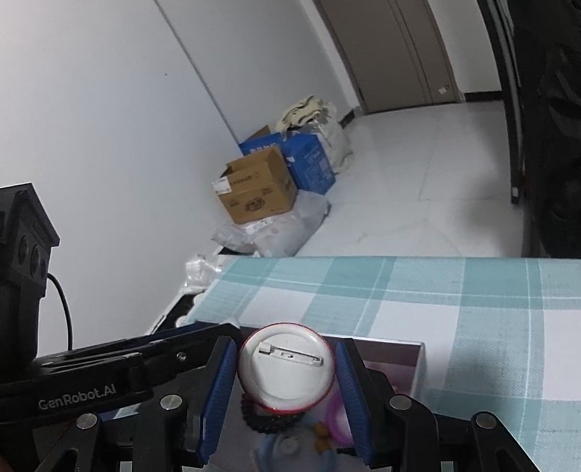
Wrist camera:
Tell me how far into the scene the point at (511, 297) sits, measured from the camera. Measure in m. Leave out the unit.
0.181
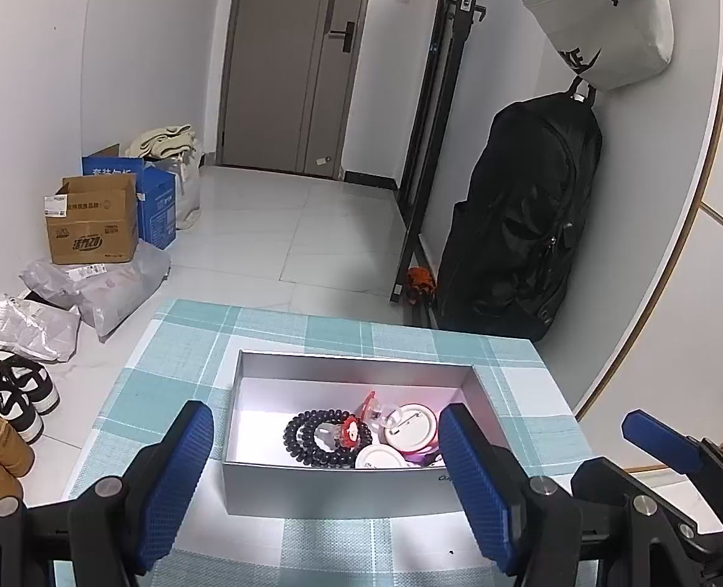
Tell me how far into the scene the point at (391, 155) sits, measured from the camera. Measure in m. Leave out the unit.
2.397
